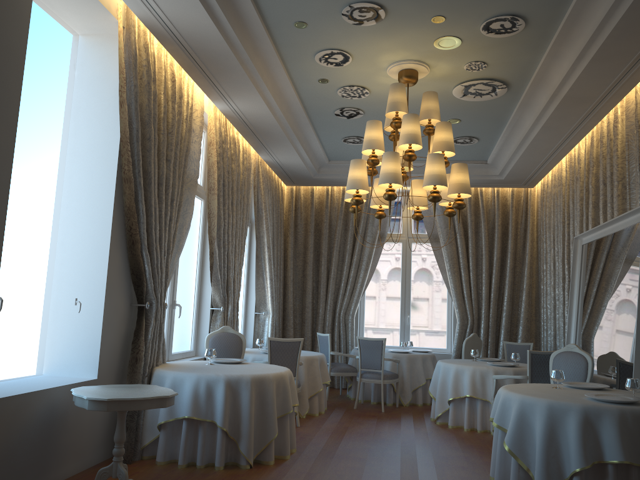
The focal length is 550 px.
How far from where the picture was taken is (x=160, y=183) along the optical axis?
227 inches

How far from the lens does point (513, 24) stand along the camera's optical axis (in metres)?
5.41

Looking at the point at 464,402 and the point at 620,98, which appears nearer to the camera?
the point at 620,98

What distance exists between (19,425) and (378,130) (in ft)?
14.2

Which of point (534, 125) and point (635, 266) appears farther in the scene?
point (534, 125)

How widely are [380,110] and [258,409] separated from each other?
14.9 ft

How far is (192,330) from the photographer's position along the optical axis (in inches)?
304

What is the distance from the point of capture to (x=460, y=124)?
8.24m

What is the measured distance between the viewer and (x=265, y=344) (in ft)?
33.2

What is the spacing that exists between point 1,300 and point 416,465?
3.96m

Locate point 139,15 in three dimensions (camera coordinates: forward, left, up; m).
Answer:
(5.07, 1.66, 2.05)

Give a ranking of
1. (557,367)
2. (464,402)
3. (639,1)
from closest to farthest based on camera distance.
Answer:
(639,1)
(557,367)
(464,402)

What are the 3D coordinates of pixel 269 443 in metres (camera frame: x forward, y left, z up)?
(5.22, 0.48, -1.92)

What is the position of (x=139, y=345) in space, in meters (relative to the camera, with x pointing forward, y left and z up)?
(5.41, 1.77, -1.03)

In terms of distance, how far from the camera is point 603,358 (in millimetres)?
6235

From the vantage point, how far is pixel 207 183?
810 centimetres

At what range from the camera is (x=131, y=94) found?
5.28 m

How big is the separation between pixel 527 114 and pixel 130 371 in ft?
19.6

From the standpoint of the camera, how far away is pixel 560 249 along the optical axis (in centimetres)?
928

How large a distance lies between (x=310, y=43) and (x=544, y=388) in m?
4.21

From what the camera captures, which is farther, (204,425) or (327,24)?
(327,24)

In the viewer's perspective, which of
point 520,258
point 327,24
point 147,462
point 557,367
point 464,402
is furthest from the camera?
point 520,258

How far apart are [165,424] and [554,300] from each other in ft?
23.2
